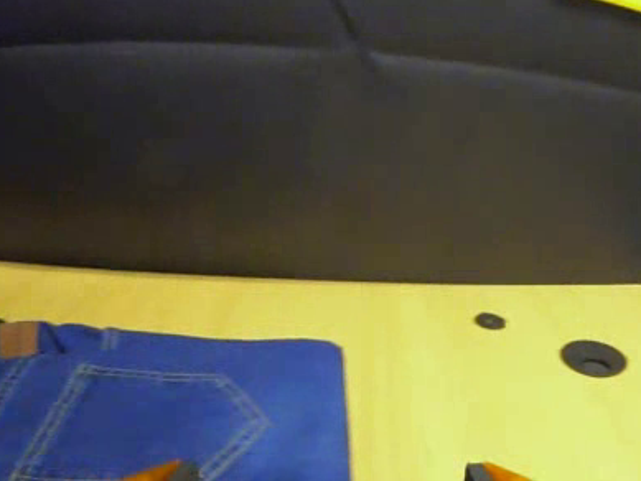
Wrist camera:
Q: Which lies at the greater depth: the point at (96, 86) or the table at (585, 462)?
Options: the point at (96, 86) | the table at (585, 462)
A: the point at (96, 86)
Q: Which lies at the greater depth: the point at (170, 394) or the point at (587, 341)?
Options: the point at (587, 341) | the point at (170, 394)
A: the point at (587, 341)
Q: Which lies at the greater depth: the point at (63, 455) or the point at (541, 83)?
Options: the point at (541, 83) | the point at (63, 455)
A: the point at (541, 83)
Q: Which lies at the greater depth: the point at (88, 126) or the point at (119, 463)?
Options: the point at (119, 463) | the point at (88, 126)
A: the point at (88, 126)
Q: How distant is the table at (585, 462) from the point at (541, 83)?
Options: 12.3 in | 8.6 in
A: 12.3 in
